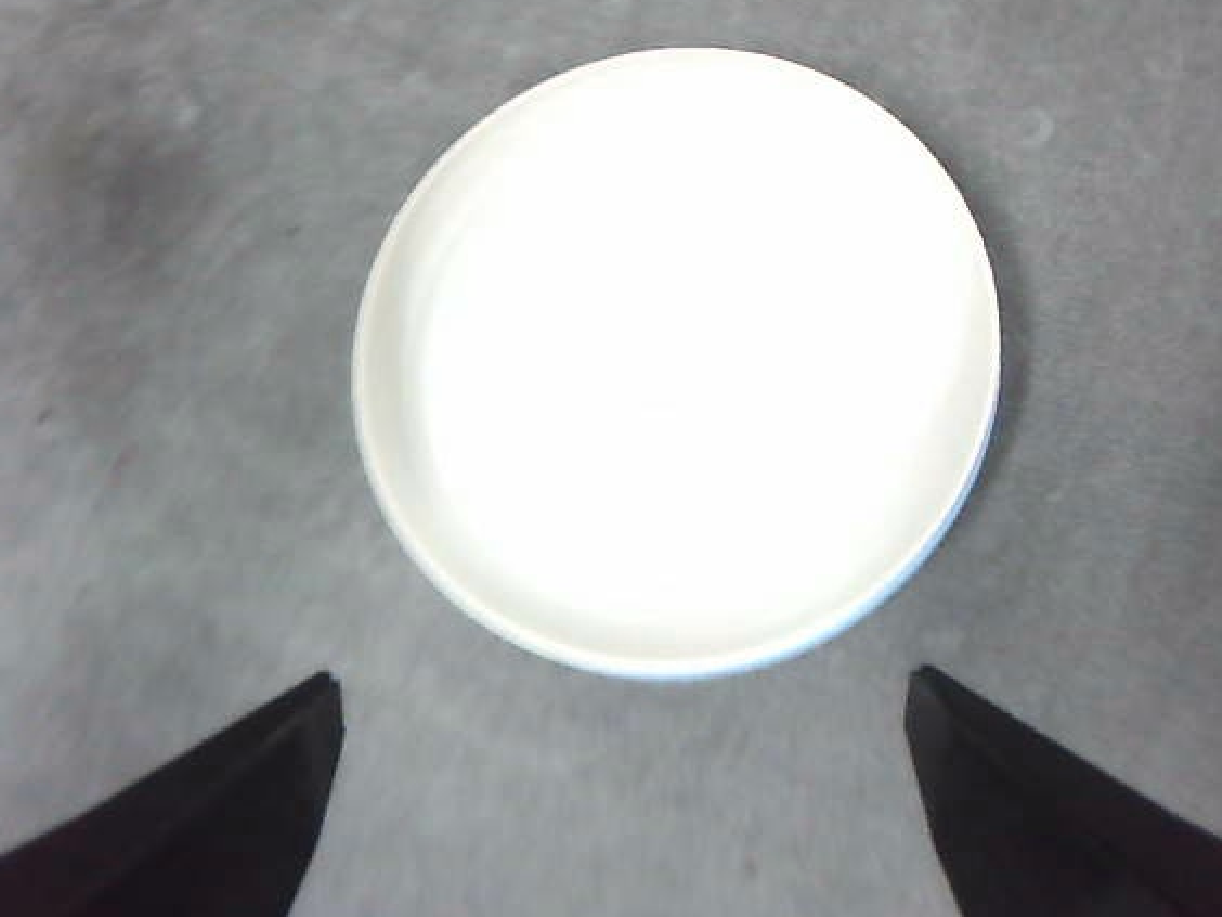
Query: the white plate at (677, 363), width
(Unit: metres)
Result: About 0.208 m across.
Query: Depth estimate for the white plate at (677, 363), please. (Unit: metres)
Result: Approximately 0.334 m.
